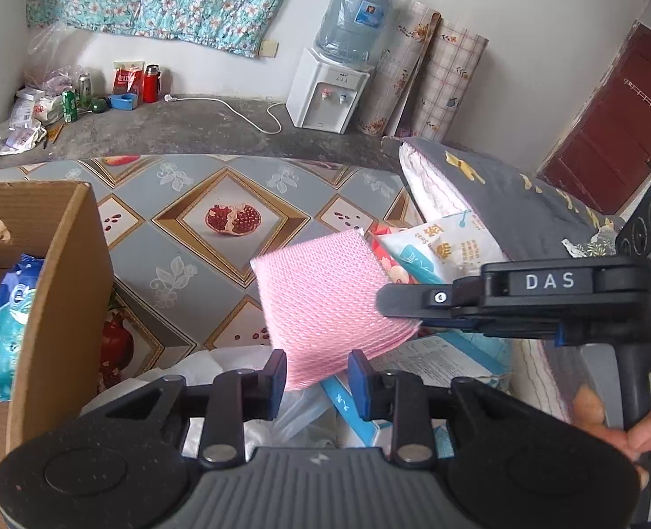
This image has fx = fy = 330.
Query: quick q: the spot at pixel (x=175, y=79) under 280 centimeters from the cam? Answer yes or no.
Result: yes
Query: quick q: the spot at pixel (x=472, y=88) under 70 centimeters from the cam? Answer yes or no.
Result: no
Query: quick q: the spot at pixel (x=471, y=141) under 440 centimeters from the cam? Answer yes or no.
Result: yes
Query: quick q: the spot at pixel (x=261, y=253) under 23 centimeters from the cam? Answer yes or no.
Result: no
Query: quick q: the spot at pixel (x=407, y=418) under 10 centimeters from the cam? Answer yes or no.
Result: yes
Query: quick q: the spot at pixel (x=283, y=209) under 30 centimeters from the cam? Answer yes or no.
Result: no
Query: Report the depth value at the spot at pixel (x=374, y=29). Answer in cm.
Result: 116.1 centimeters
